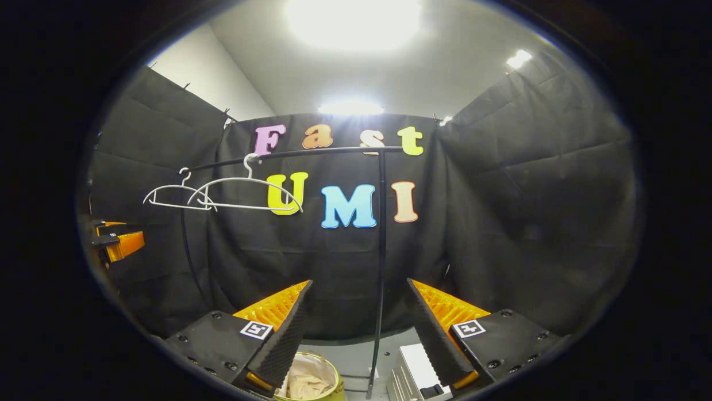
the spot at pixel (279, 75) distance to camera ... 187 cm
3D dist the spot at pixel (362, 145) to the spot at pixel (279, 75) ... 209 cm
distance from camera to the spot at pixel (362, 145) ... 124 cm
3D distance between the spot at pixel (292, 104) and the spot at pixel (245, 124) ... 182 cm
